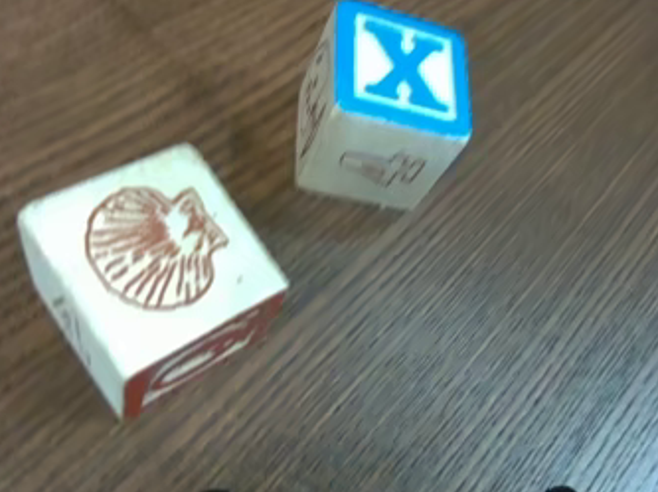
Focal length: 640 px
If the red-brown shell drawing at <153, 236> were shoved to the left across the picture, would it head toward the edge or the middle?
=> The edge.
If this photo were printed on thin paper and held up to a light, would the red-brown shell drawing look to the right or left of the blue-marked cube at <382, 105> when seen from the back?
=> Right.
